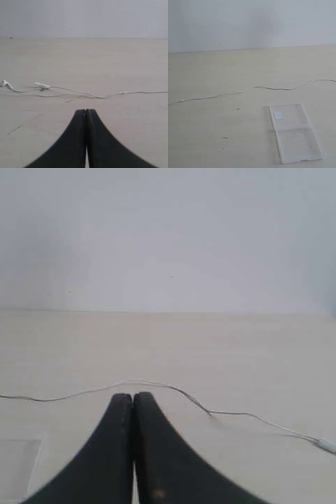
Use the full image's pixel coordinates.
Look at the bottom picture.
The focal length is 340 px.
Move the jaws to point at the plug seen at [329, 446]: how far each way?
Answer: 23.1 centimeters right and 19.6 centimeters down
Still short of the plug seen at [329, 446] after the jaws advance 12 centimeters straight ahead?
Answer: Yes
